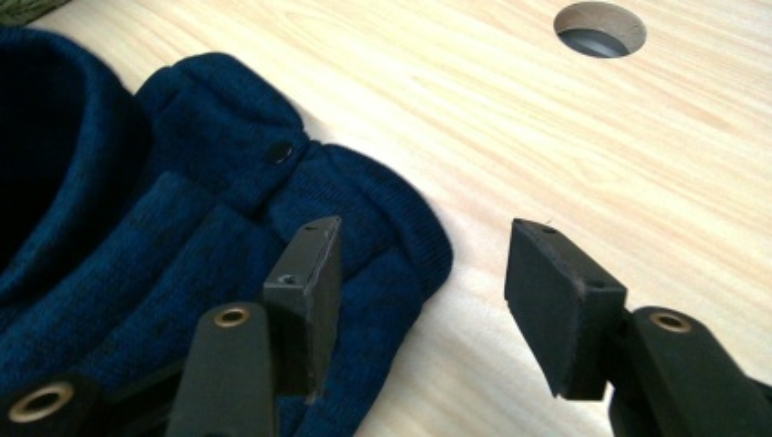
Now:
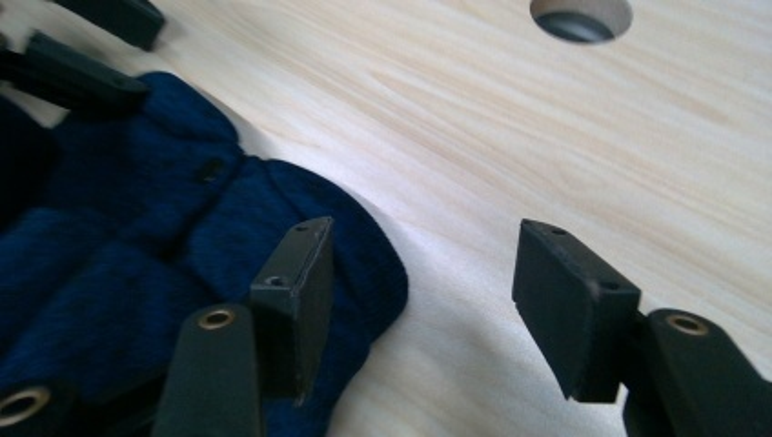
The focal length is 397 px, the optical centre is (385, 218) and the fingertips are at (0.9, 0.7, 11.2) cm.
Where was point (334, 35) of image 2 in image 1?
[377, 43]
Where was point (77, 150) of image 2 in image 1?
[164, 126]
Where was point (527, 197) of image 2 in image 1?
[550, 187]
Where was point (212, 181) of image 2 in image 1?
[282, 162]
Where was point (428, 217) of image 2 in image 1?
[465, 202]
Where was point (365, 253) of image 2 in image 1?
[421, 228]
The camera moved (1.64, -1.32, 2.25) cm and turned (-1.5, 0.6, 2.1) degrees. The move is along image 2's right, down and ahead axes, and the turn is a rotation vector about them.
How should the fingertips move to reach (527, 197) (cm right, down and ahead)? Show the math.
In image 1: (550, 187)
Lens distortion: small
Corrected for the turn = (550, 187) rotated by (1.5, -0.6, -2.1) degrees = (544, 171)
Shift in y = 171 - 197 = -26 px
Pixels from centre = 171 - 218 = -47 px
Depth = (focal length * move down - pixels from centre * move ahead) / shift = (397 * (-1.32) - (-47) * 2.25) / (-26) = (-524.04 - (-105.75)) / (-26) = -418.29 / (-26) = 16.1 cm
Right of the camera = (x - centre x) * depth / focal length = (527 - 385) * 16.1 / 397 = 5.8 cm
Down from the camera = (y - centre y) * depth / focal length = (197 - 218) * 16.1 / 397 = -0.9 cm
Offset = (right, down, depth) - fingertips = (5.8, -0.9, 16.1) - (0.9, 0.7, 11.2) = (4.9, -1.6, 4.9) cm
Between the fingers? no
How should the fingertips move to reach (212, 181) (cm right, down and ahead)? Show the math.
In image 1: (282, 162)
Lens distortion: small
Corrected for the turn = (282, 162) rotated by (1.5, -0.6, -2.1) degrees = (275, 155)
Shift in x = 275 - 212 = 63 px
Pixels from centre = 275 - 385 = -110 px
Depth = (focal length * move right - pixels from centre * move ahead) / shift = (397 * 1.64 - (-110) * 2.25) / 63 = (651.08 - (-247.5)) / 63 = 898.58 / 63 = 14.3 cm
Right of the camera = (x - centre x) * depth / focal length = (212 - 385) * 14.3 / 397 = -6.2 cm
Down from the camera = (y - centre y) * depth / focal length = (181 - 218) * 14.3 / 397 = -1.3 cm
Offset = (right, down, depth) - fingertips = (-6.2, -1.3, 14.3) - (0.9, 0.7, 11.2) = (-7.1, -2.0, 3.1) cm
Between the fingers? no
